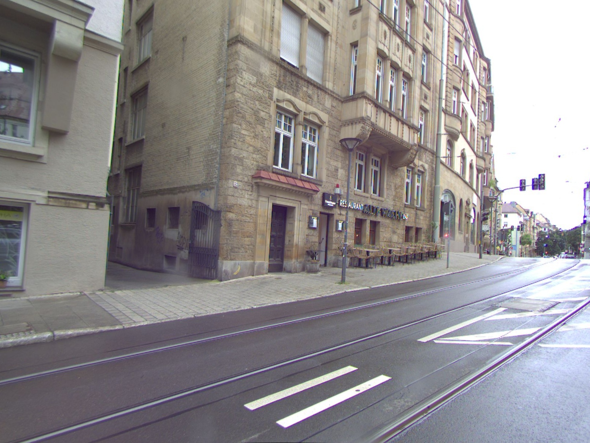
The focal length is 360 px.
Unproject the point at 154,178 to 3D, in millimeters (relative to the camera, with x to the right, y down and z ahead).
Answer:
(-5586, -1631, 14297)

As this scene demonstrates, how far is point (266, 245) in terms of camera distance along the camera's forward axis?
11.9 meters

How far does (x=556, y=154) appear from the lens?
742 inches

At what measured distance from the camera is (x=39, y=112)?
286 inches

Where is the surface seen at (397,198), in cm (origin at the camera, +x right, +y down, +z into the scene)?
(537, -116, 1923)

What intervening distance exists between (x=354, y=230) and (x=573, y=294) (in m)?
9.14

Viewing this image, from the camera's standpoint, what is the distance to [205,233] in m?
11.2

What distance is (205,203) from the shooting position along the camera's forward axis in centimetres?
1134

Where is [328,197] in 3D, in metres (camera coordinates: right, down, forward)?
(1.29, -0.91, 14.29)

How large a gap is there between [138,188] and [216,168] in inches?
248

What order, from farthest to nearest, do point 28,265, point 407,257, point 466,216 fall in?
point 466,216 > point 407,257 > point 28,265

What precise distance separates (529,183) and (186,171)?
99.4 feet

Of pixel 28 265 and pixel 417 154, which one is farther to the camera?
pixel 417 154

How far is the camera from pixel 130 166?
16.9 m

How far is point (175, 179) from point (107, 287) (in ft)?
18.2

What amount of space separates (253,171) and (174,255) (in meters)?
4.01

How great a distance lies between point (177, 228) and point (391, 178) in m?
11.2

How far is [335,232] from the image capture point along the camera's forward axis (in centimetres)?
1492

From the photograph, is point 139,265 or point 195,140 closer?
point 195,140

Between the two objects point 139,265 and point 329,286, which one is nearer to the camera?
point 329,286

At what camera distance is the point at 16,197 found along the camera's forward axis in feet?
23.6

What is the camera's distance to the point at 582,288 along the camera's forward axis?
9.81m

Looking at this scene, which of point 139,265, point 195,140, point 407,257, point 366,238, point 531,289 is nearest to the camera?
point 531,289
